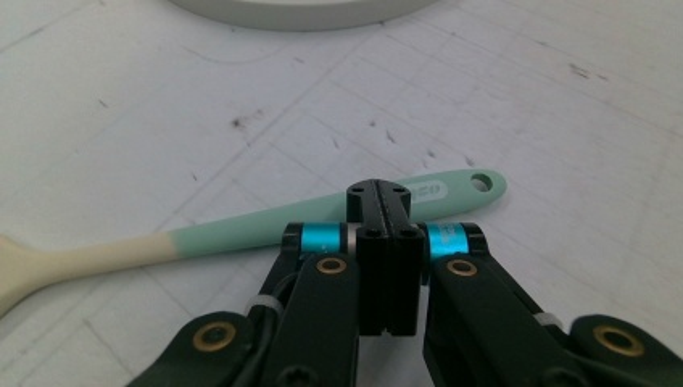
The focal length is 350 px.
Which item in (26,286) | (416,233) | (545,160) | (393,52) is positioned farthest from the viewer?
(393,52)

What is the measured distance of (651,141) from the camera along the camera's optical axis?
0.437 ft

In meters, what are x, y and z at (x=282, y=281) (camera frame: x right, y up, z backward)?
(-0.012, -0.018, -0.073)

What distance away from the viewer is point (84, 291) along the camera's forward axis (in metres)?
0.104

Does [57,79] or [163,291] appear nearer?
[163,291]

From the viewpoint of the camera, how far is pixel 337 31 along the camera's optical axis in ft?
0.537

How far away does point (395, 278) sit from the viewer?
0.249 feet

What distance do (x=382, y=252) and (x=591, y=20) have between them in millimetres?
176

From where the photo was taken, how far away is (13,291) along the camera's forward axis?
10.3 cm

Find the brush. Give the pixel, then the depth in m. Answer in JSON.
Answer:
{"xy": [266, 226], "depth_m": 0.097}

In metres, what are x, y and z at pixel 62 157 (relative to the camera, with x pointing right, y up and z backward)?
(-0.103, 0.013, -0.127)

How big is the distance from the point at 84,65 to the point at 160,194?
8.2 centimetres

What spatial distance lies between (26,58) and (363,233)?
17.7cm

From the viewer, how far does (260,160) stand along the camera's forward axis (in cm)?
12.7

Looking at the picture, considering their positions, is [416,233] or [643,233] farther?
[643,233]

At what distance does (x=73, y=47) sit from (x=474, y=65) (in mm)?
181

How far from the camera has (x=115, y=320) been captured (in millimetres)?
100

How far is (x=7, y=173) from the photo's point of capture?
12.4cm
